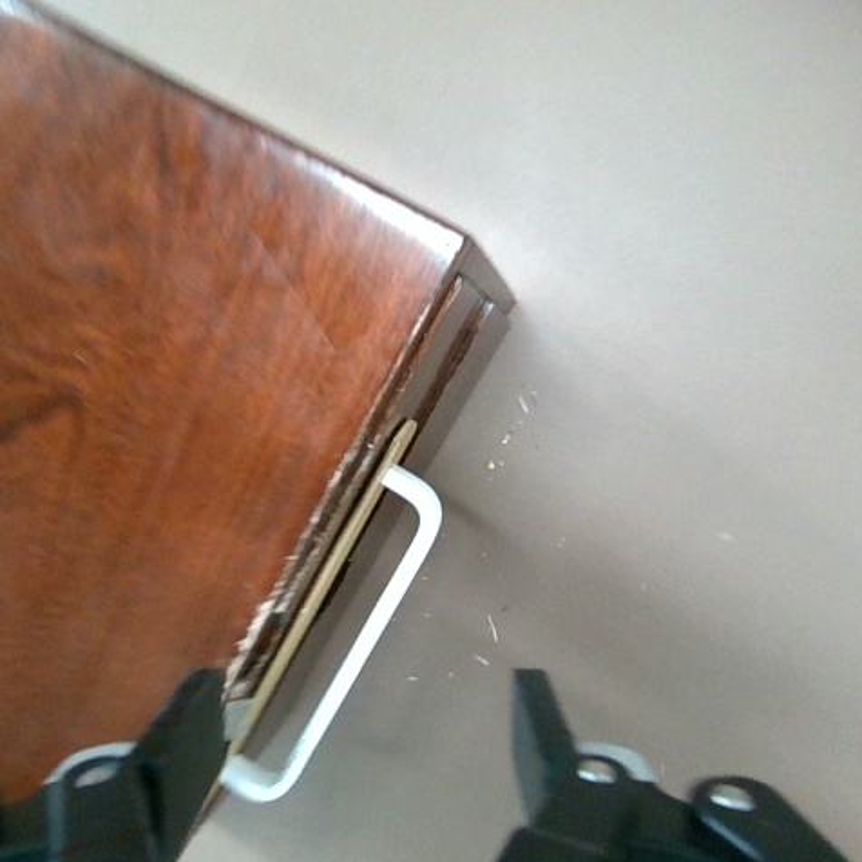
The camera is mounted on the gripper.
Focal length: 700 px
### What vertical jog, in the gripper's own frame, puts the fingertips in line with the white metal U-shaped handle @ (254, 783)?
You'd move 0.103m down.

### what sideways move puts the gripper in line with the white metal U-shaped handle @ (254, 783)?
Probably 0.060m left.

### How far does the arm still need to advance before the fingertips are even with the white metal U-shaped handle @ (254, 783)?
Close to 0.139m.

